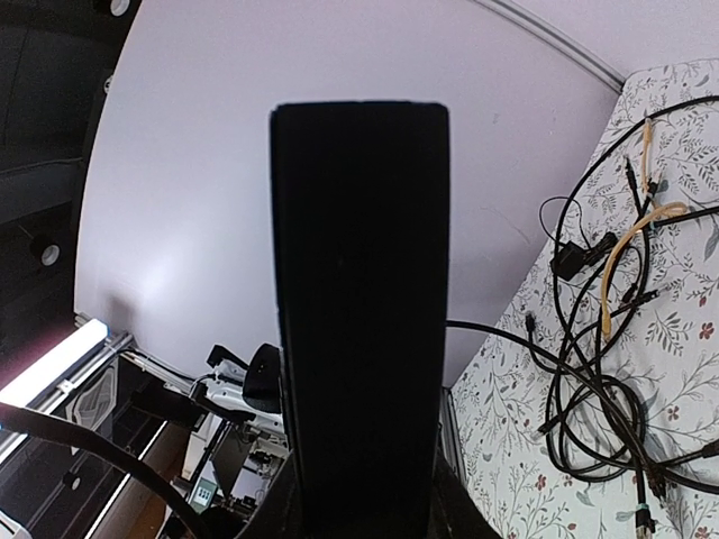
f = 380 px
Prompt: Could you figure out which of pixel (534,321) and pixel (209,310) is farther away?
Response: Pixel (209,310)

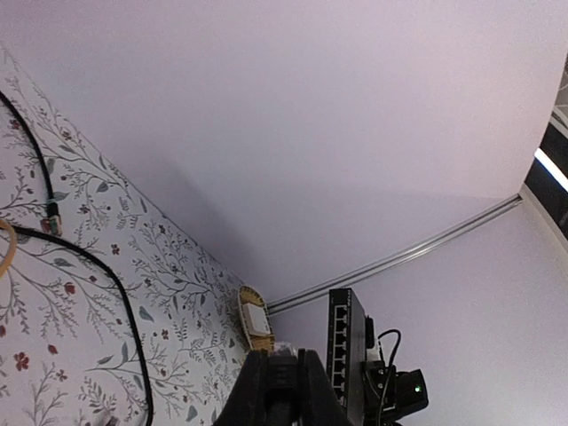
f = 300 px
Prompt: Could you figure out which of pixel (105,118) and pixel (233,404) is farther away?
Response: Pixel (105,118)

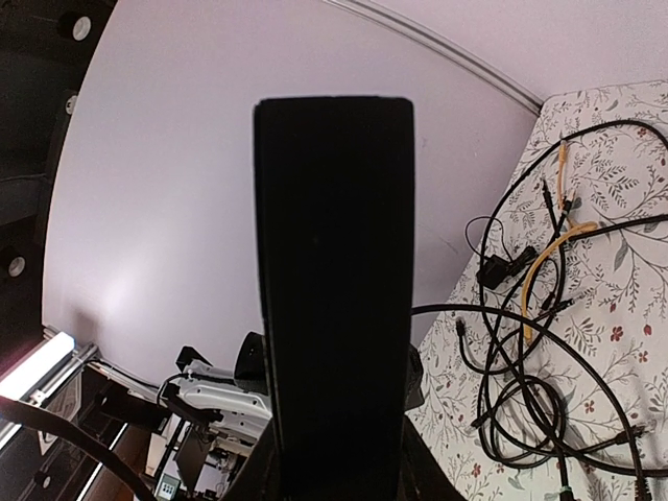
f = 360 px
Prompt: Could you figure out which of pixel (461,41) and pixel (616,186) is farther away?
Response: Pixel (461,41)

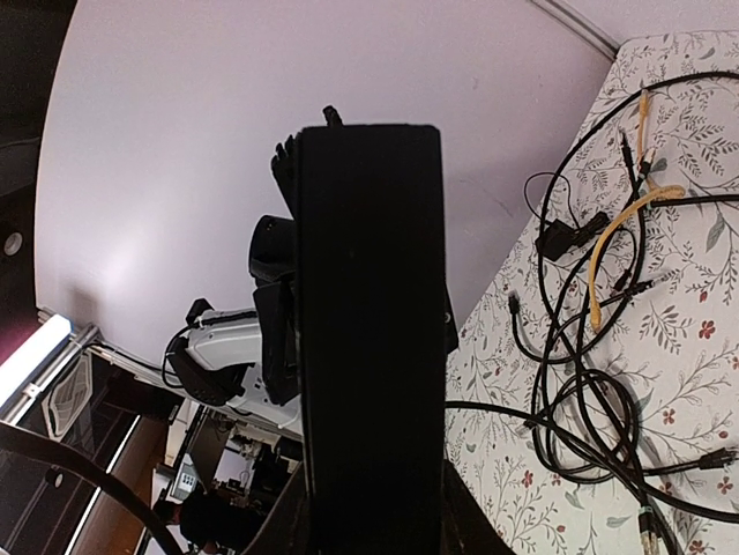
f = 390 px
Prompt: Could you figure out which of pixel (674,369) and pixel (464,473) is farther away?
Response: Pixel (464,473)

